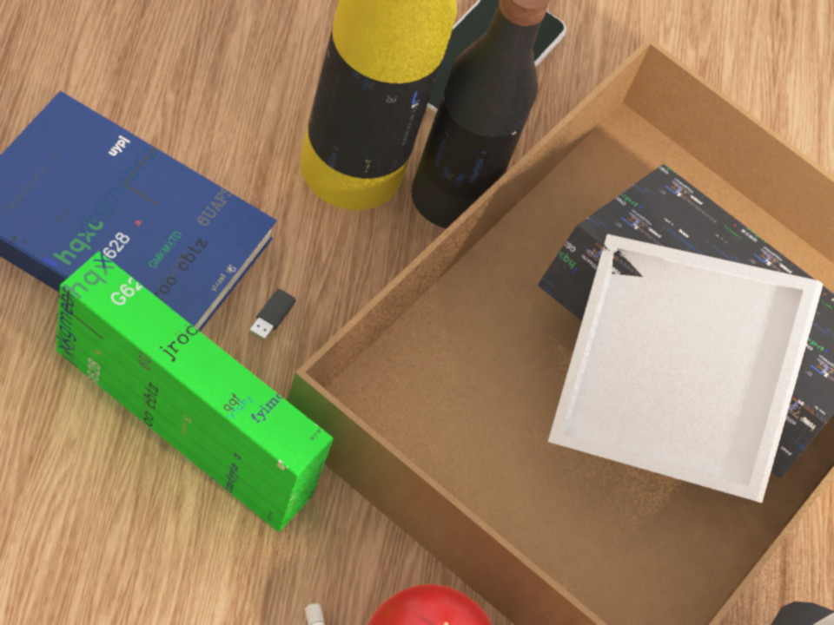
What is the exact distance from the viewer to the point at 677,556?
49.08 inches

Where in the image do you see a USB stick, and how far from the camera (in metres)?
[272,313], 1.275 metres

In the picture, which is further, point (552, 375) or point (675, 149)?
point (675, 149)

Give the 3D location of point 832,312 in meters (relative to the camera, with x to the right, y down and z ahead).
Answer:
(0.289, 0.000, 1.299)

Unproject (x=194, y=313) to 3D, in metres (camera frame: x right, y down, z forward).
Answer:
(-0.148, 0.001, 1.245)

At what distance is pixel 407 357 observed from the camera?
1.284 m

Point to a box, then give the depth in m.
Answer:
(189, 391), 1.148 m

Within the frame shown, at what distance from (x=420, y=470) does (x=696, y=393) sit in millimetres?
183

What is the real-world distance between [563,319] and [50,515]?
0.386 meters

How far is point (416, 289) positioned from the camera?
1.284 meters

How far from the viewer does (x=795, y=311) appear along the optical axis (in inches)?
45.87

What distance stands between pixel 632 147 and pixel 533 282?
0.154 meters

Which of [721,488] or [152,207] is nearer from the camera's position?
[721,488]

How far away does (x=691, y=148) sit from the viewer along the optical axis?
4.657 feet

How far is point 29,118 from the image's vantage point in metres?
1.327

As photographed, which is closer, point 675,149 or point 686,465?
point 686,465

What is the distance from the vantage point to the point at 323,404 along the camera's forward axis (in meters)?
1.181

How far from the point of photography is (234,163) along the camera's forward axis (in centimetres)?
134.2

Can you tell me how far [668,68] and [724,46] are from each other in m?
0.130
